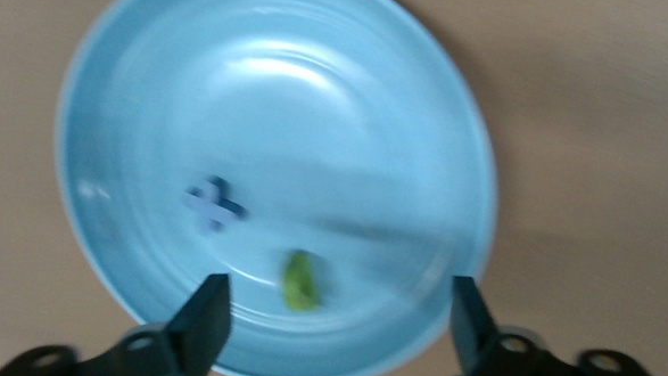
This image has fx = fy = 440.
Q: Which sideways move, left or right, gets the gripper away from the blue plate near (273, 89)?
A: right
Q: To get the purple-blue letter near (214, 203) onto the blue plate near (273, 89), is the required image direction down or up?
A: up
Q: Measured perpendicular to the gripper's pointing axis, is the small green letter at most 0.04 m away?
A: Yes.
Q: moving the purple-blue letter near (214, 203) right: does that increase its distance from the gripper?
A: No.
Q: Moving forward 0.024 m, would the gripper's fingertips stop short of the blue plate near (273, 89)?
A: Yes.
